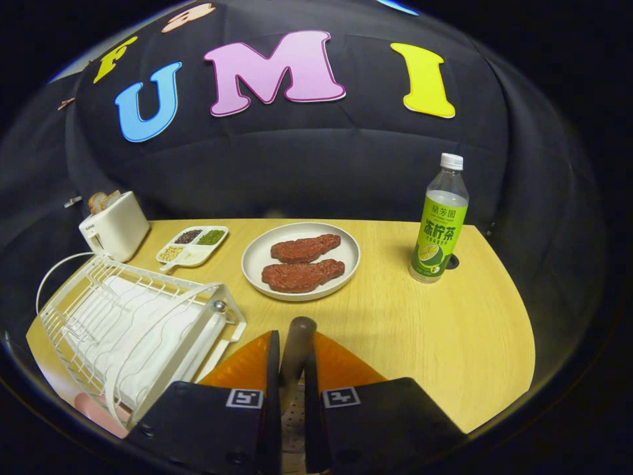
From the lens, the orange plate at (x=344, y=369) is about 9 cm away.
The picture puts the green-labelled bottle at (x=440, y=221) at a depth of 24 cm.
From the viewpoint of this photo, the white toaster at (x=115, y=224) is 36 cm away.
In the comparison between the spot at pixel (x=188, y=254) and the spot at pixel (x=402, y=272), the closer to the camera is the spot at pixel (x=402, y=272).
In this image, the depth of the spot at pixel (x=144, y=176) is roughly 54 cm.
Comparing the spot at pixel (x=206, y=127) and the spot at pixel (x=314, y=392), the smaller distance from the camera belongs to the spot at pixel (x=314, y=392).
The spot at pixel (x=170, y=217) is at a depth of 64 cm.
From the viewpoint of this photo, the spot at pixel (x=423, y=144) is 44 cm away.
